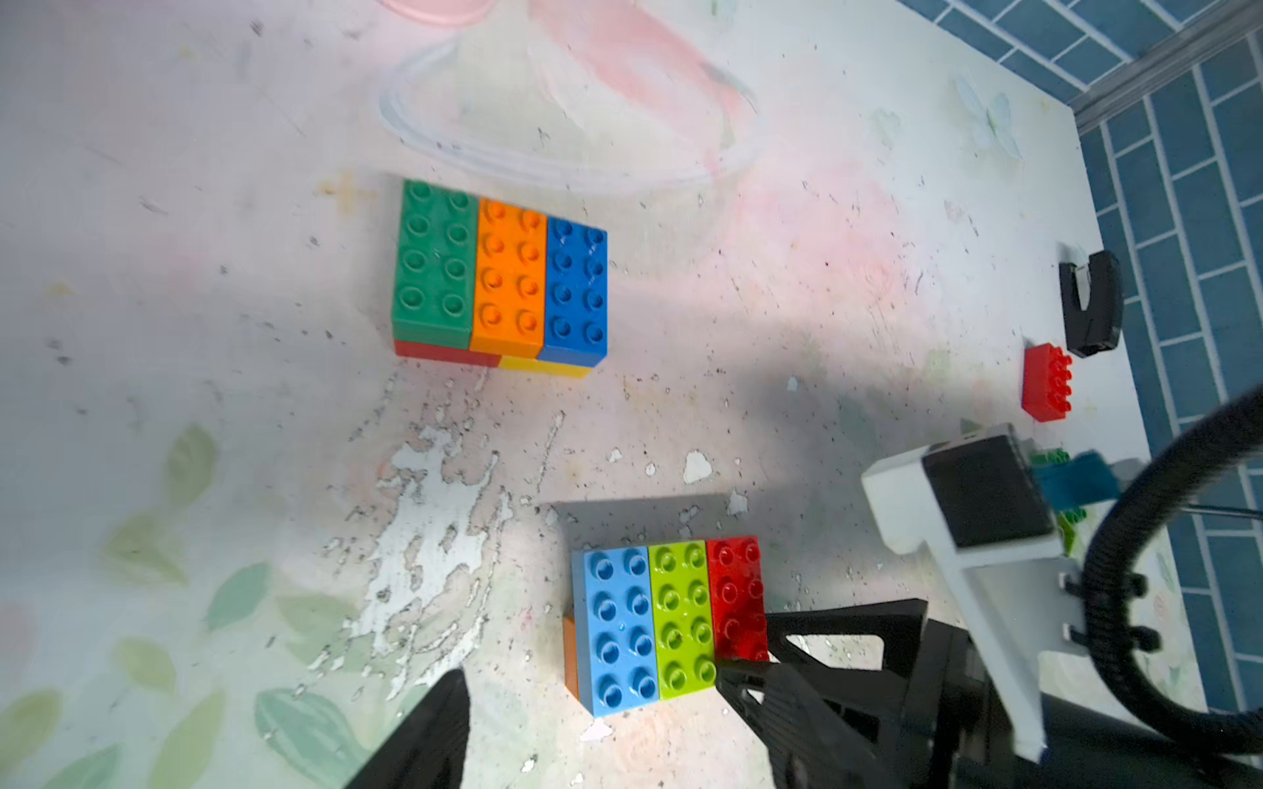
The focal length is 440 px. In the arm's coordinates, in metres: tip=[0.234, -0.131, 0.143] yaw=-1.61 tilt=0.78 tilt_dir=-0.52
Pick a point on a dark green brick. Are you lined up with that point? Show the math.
Dark green brick: pixel (431, 316)
Spot straight below the gripper: (504, 588)
Error right in the picture ≈ -0.042 m
Error up in the picture ≈ 0.109 m
Picture right, in the arm's axes = (cos(yaw), sin(yaw)) = (cos(-1.61), sin(-1.61)) = (-0.039, -0.999)
Picture up, in the arm's axes = (-sin(yaw), cos(yaw)) = (0.999, -0.039)
Move = error right × picture right + error up × picture up = -0.042 × (-0.039, -0.999) + 0.109 × (0.999, -0.039) = (0.111, 0.038) m
Target = tip + move = (0.234, -0.131) + (0.111, 0.038) = (0.345, -0.093) m
Length of the move = √(0.111² + 0.038²) = 0.117 m
Lined up (within 0.02 m)? 0.117 ≥ 0.02, so no
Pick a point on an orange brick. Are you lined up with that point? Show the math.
Orange brick: pixel (510, 228)
Spot straight below the gripper: (504, 588)
Error right in the picture ≈ -0.011 m
Error up in the picture ≈ 0.157 m
Picture right, in the arm's axes = (cos(yaw), sin(yaw)) = (cos(-1.61), sin(-1.61)) = (-0.039, -0.999)
Picture up, in the arm's axes = (-sin(yaw), cos(yaw)) = (0.999, -0.039)
Move = error right × picture right + error up × picture up = -0.011 × (-0.039, -0.999) + 0.157 × (0.999, -0.039) = (0.157, 0.005) m
Target = tip + move = (0.234, -0.131) + (0.157, 0.005) = (0.391, -0.126) m
Length of the move = √(0.157² + 0.005²) = 0.157 m
Lined up (within 0.02 m)? 0.157 ≥ 0.02, so no
